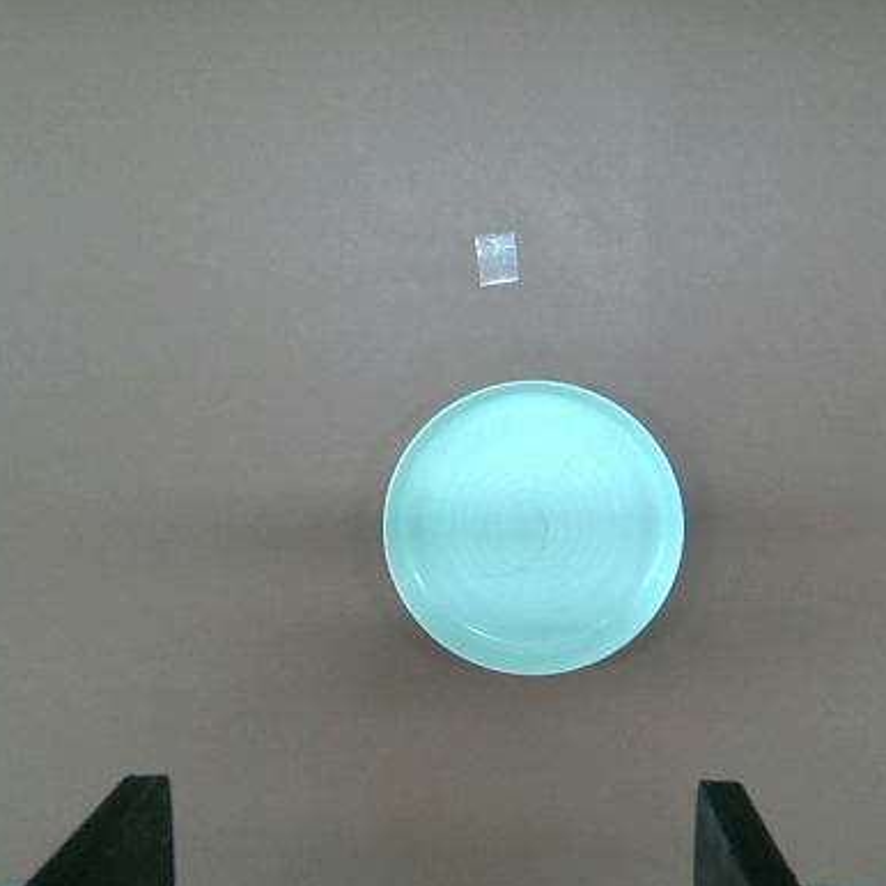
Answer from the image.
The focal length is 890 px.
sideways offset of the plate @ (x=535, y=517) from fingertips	Right: 0.036 metres
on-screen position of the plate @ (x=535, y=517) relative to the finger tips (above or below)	Above
